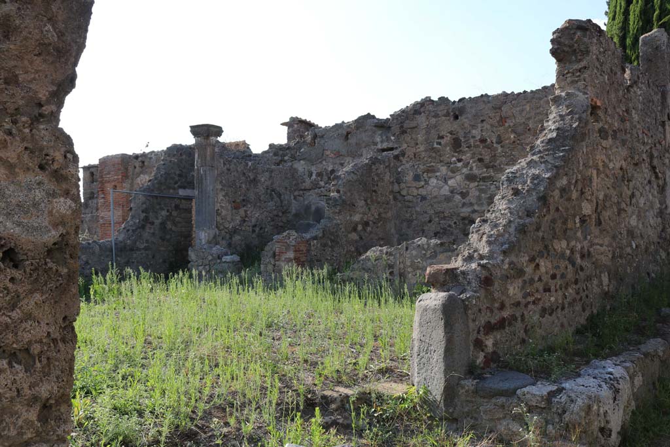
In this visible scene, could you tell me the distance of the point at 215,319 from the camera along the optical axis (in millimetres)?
5957

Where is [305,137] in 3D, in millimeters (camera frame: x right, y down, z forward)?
(-630, -1854, 13406)

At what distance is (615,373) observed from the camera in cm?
452

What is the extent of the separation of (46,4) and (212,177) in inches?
394

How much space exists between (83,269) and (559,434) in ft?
29.7

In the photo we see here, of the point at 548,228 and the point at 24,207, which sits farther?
the point at 548,228

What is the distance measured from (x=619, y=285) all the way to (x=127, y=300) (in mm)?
5371

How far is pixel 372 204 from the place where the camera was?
10.7 meters

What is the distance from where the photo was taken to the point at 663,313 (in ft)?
21.6

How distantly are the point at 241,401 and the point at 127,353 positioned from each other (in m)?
1.21

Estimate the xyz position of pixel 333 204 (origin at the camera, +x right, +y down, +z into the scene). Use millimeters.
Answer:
(-26, -304, 9930)

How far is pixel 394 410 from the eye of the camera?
4.40m

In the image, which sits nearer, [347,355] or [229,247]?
[347,355]

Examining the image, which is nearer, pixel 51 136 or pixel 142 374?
pixel 51 136

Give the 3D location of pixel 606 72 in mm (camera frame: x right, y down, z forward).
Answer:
(2798, -1556, 6379)

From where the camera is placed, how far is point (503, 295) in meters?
4.67

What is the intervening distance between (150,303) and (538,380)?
422 cm

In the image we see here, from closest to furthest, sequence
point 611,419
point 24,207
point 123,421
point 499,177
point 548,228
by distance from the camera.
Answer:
point 24,207 < point 123,421 < point 611,419 < point 548,228 < point 499,177

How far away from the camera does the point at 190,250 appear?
38.3 feet

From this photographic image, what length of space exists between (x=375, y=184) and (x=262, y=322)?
5.23 metres

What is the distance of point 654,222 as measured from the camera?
25.4 ft

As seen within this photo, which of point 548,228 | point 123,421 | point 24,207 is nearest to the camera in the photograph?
point 24,207

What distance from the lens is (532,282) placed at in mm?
4949
